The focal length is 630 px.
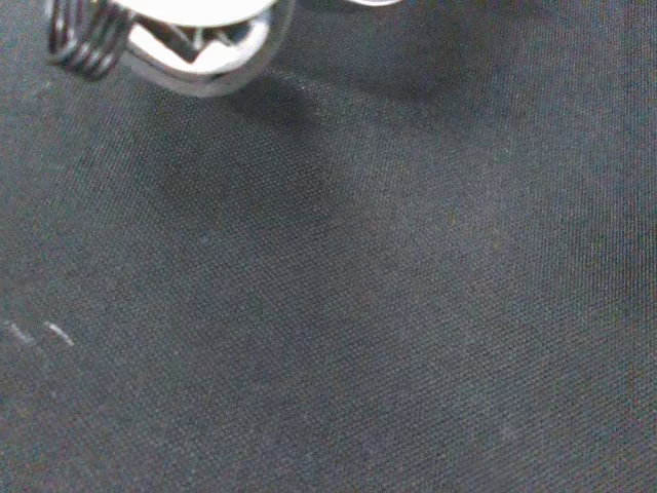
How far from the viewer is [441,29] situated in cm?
14.3

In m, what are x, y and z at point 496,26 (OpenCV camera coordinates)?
(0.038, -0.051, 0.145)

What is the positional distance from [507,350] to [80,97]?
3.78 inches

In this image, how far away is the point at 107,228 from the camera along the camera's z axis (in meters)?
0.12

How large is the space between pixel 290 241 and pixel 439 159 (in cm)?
3.6

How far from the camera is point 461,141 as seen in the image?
0.13 metres

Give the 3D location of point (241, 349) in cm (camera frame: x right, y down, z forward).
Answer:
(-1.6, 1.8, 10.9)

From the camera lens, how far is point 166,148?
0.12m

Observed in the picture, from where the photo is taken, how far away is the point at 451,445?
106 millimetres

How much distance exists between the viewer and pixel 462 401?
0.11 m

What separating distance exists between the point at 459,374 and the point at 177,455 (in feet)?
0.16

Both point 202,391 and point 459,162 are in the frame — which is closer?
point 202,391

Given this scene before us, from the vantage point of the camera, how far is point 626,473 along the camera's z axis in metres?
0.11

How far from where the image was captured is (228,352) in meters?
0.11

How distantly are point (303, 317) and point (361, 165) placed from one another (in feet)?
0.11

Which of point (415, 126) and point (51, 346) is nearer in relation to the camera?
point (51, 346)

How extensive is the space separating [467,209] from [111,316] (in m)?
0.07

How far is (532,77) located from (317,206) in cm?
5.9

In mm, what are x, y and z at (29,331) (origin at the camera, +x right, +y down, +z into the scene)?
(-51, 14, 107)

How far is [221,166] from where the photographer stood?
123 millimetres

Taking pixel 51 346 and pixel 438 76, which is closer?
pixel 51 346
